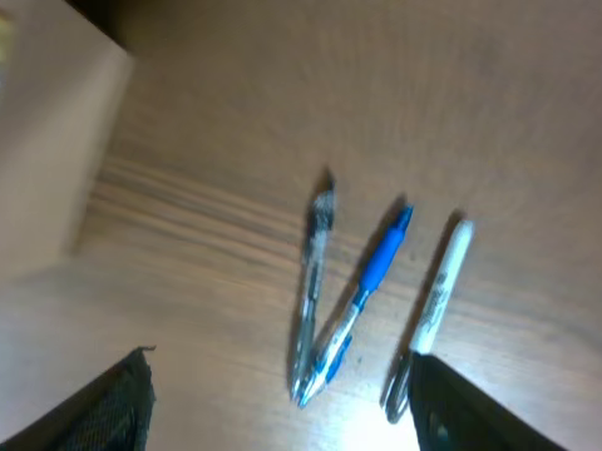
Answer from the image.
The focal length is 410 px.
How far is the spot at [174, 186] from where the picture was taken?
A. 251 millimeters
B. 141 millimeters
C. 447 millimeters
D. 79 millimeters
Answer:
A
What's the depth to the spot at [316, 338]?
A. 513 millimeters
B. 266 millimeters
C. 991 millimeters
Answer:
B
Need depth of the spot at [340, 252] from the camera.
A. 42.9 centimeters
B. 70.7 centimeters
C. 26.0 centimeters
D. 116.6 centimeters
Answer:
C
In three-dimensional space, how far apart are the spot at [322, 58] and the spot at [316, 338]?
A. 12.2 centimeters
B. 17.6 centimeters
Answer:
B
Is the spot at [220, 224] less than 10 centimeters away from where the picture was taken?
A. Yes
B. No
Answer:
B
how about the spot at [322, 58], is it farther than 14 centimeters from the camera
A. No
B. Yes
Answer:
B
